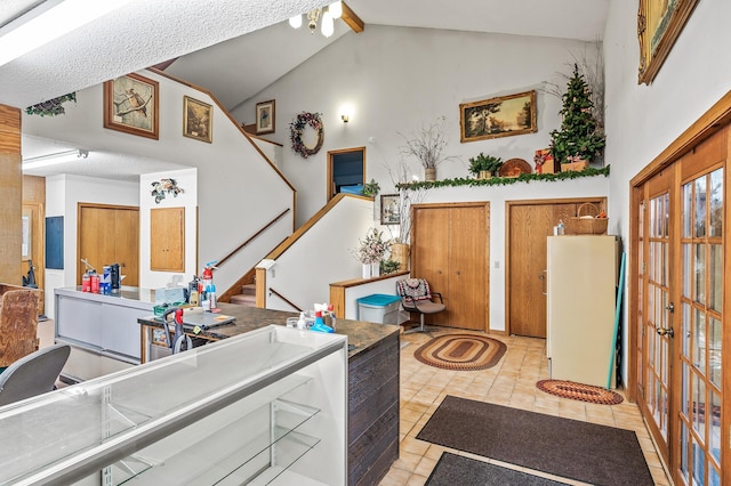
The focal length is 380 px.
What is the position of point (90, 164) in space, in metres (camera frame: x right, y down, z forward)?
(-3.73, -1.06, 5.20)

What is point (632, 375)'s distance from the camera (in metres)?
3.32

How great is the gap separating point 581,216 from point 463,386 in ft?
7.39

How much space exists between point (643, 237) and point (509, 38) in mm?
4360

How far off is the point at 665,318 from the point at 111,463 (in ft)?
9.52

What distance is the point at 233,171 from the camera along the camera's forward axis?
6016 millimetres

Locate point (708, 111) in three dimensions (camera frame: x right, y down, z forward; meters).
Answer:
(1.39, -0.54, 1.55)

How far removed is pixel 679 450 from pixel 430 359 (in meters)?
2.63

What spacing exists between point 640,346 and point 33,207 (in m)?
8.44

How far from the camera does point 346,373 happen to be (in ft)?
5.93

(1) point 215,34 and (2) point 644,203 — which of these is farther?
(2) point 644,203

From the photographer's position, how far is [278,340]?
1.88 m

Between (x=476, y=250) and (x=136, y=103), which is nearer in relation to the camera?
(x=136, y=103)

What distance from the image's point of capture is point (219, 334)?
2.28m

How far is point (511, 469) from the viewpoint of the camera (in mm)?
2395

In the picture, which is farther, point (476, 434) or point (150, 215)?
point (150, 215)

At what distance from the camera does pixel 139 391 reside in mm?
1241

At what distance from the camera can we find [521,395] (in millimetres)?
3529

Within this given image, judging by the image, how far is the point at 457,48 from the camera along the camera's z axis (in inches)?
254

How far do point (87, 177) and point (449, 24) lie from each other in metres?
6.41

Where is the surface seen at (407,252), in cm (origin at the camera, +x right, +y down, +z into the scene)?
(70, 16, 641)

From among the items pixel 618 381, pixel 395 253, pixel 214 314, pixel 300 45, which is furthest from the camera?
pixel 300 45

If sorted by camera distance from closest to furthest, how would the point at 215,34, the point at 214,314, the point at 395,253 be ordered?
the point at 215,34 < the point at 214,314 < the point at 395,253
